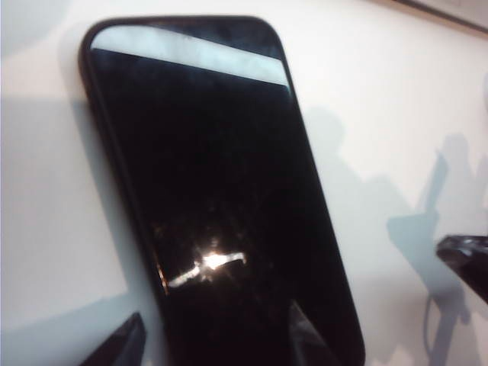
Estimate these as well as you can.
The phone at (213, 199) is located 4.0 centimetres from the end effector's fingertips.
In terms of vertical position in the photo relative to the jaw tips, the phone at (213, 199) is further up.
